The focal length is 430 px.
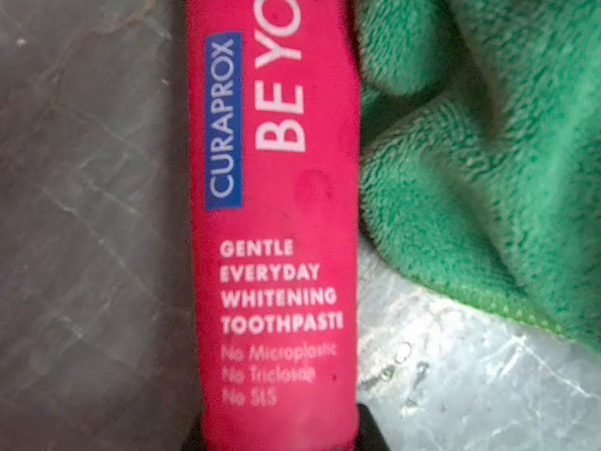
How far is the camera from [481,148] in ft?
0.261

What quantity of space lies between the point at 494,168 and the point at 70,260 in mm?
91

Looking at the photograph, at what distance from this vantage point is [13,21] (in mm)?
94

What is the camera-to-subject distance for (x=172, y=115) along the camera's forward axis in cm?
9.9

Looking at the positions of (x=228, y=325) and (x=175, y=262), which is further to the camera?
(x=175, y=262)

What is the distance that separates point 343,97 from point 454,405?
0.073m

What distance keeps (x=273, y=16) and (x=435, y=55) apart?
0.034 metres

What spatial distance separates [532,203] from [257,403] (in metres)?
0.058

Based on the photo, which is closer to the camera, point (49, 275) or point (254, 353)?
point (254, 353)

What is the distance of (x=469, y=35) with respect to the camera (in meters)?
0.078

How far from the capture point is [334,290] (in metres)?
0.079

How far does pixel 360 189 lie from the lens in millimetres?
93

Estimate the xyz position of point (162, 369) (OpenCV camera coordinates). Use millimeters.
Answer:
(-32, 31, 101)

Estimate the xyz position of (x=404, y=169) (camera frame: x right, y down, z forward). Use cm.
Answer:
(2.1, -1.1, 9.0)

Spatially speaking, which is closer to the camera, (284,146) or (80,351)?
(284,146)

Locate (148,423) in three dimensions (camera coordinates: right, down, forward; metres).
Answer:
(-0.035, 0.042, 0.101)

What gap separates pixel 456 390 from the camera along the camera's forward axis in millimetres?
108

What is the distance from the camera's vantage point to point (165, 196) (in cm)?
9.9

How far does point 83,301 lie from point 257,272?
4.9 cm

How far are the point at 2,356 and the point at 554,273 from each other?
117mm

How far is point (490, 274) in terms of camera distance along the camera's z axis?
0.307 feet
